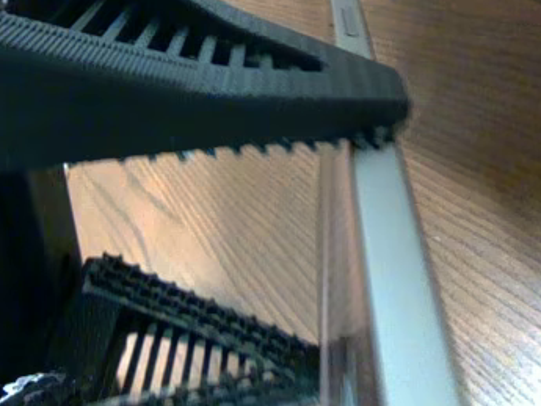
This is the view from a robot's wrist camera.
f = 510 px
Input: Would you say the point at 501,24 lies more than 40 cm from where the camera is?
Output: No
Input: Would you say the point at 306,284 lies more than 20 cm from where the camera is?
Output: Yes
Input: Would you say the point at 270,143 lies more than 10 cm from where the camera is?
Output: No
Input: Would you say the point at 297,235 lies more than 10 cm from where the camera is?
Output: Yes
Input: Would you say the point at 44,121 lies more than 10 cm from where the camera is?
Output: No
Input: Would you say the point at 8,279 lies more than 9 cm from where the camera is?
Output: Yes
